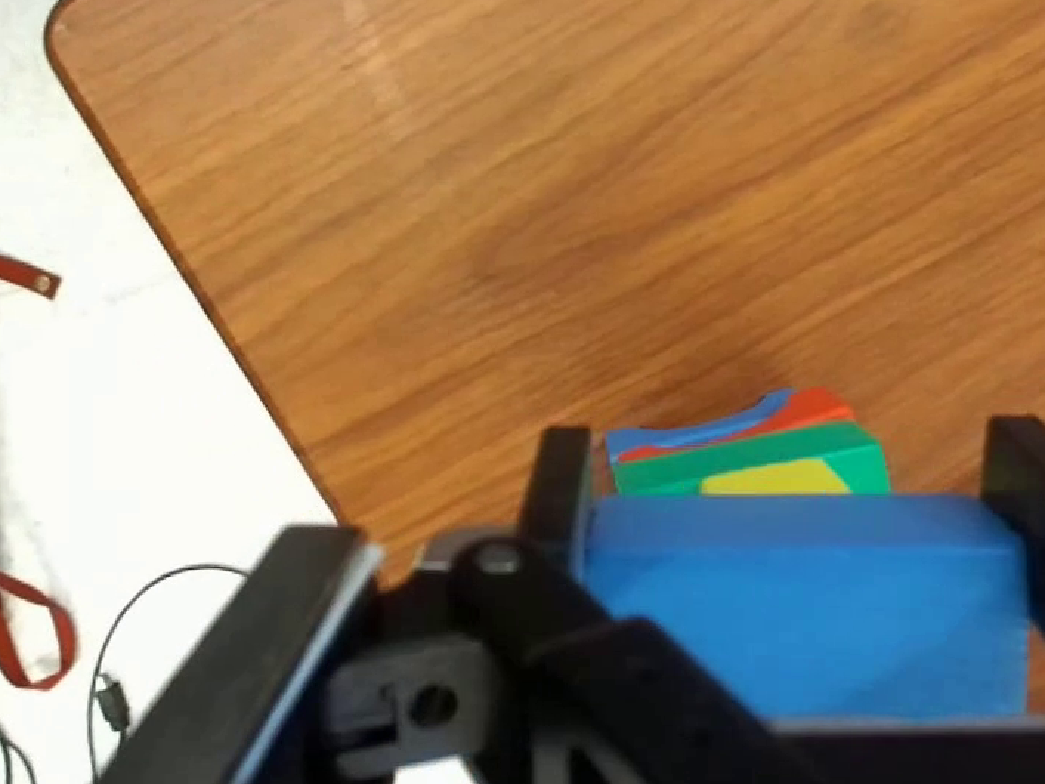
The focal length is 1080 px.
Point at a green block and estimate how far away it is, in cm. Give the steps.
Pixel: (832, 443)
Endpoints: (646, 459), (884, 457)
Apparent size = √((884 − 646)² + (459 − 457)²) = 238 px
Real size ≈ 5.8 cm
Distance = focal length × real size ÷ apparent size = 1080 × 5.8 ÷ 238 = 26.3 cm
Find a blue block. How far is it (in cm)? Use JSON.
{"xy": [840, 601], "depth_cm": 14.1}
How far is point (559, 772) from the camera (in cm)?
9.4
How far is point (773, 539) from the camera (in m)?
0.14
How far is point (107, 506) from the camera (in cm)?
104.9
